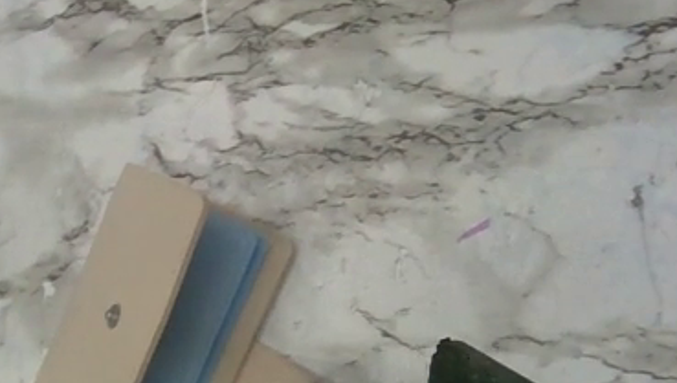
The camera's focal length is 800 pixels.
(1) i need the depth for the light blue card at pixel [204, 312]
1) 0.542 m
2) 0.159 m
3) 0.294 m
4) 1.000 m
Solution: 3
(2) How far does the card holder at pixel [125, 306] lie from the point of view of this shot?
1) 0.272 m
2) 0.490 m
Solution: 1
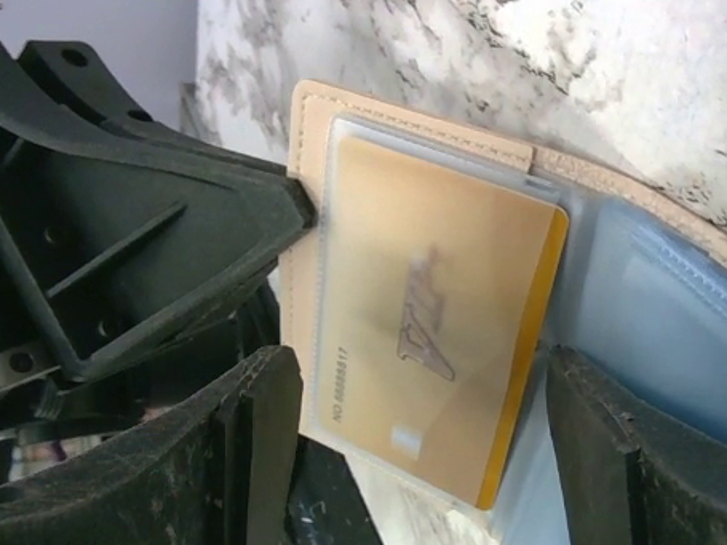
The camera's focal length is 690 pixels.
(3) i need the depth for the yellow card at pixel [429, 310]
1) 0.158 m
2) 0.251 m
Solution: 1
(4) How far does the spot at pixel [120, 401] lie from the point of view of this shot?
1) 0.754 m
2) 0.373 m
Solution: 2
